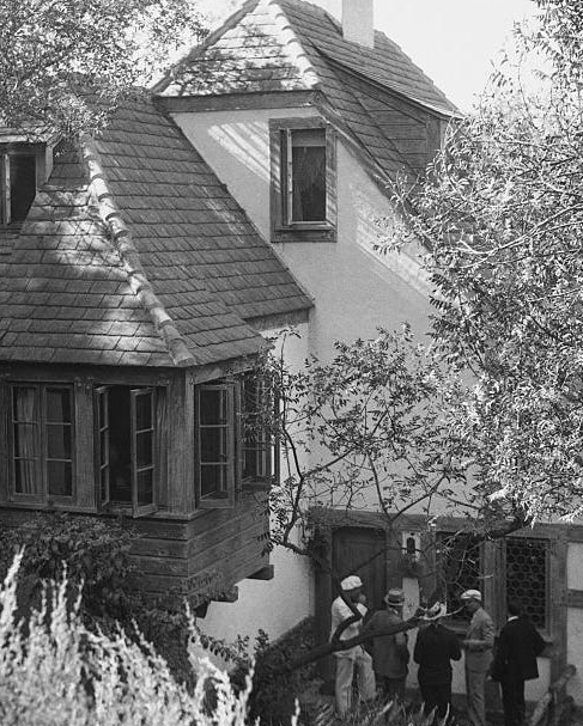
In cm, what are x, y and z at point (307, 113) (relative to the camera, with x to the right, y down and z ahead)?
(21, -333, 1650)

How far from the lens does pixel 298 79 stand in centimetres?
1655

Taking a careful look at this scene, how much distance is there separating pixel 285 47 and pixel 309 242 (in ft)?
9.18

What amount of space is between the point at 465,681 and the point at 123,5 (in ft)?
30.3

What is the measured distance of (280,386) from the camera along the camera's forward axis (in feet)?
43.3

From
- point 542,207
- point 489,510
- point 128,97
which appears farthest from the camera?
point 128,97

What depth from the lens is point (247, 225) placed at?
16714mm

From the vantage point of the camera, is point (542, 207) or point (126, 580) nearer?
point (542, 207)

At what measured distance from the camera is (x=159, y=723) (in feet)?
20.0

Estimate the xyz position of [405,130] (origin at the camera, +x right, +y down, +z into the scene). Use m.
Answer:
(1.61, -3.29, 17.53)

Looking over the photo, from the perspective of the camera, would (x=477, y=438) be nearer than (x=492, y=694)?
Yes

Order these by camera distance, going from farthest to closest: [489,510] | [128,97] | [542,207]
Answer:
[128,97] > [489,510] > [542,207]

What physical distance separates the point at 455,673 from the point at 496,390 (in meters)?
6.46

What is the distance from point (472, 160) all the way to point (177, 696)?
5.71 m

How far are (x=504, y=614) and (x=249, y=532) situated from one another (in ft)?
12.9

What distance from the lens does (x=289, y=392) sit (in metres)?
14.8

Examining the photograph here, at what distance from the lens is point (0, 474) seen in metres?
12.9

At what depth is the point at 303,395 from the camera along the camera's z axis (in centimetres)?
1313

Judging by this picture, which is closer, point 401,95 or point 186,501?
point 186,501

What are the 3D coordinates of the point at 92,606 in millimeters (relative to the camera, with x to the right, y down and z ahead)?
(-1912, 2351, 12067)

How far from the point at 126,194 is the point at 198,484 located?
11.5 ft

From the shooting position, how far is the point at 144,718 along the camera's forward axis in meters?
6.84

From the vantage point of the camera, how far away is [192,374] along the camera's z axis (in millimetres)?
12491
